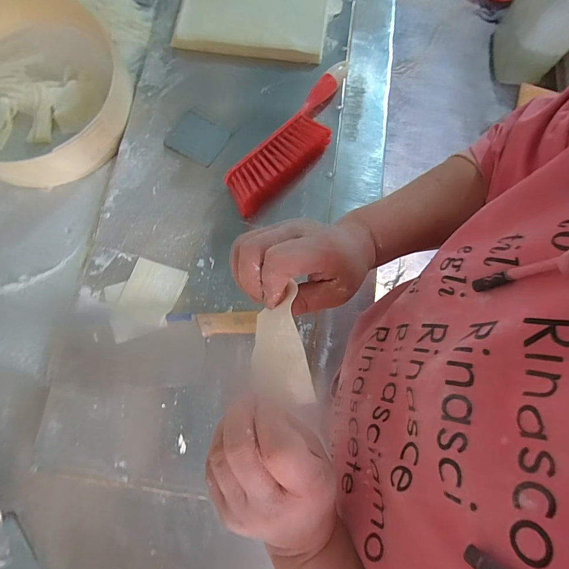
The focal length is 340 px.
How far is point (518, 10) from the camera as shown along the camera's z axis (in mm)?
1643

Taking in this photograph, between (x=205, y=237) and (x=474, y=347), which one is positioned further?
(x=205, y=237)

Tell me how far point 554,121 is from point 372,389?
23.5 centimetres

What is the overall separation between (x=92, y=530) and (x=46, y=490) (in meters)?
0.08

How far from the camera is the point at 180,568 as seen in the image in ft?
1.38

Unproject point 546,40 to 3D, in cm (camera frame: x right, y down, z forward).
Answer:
(122.5, -114.5, 157.3)

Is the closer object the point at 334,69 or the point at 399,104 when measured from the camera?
the point at 334,69

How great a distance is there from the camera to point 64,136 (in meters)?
0.55

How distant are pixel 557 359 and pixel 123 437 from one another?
47.6 cm

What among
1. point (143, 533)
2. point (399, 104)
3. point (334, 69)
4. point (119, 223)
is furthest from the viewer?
point (399, 104)

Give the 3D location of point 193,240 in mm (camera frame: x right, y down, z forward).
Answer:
(-139, -67, 507)

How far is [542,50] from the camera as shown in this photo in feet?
5.33

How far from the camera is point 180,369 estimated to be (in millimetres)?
459

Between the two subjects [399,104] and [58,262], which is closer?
[58,262]

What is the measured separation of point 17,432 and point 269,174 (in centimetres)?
49.7

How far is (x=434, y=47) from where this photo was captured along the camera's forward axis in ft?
6.09

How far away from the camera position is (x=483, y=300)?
194 mm

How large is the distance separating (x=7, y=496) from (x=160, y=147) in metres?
0.53

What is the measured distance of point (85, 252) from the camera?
517mm

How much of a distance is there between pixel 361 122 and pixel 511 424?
1.881 feet

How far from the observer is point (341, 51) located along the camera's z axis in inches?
23.80

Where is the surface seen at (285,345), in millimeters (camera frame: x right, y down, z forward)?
(0, 41, 223)

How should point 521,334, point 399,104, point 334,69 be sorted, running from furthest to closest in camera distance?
point 399,104 > point 334,69 > point 521,334
